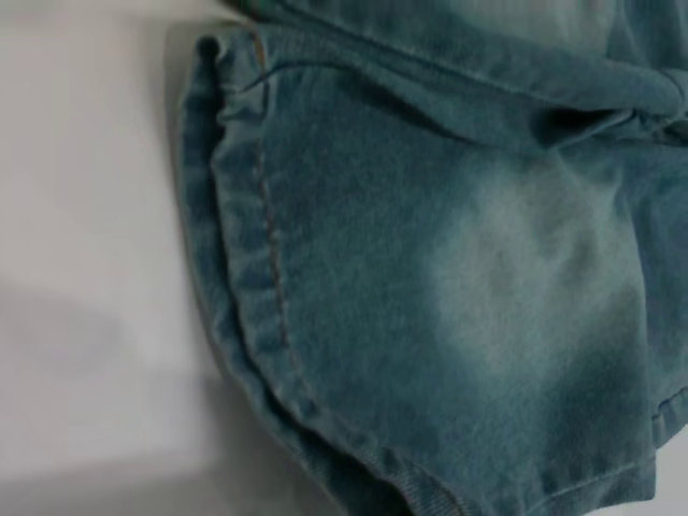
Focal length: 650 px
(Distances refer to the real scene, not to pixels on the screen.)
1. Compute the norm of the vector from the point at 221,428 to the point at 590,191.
21.5 centimeters
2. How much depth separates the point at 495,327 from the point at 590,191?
4.8 centimeters
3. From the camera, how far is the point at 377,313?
21.3 centimeters
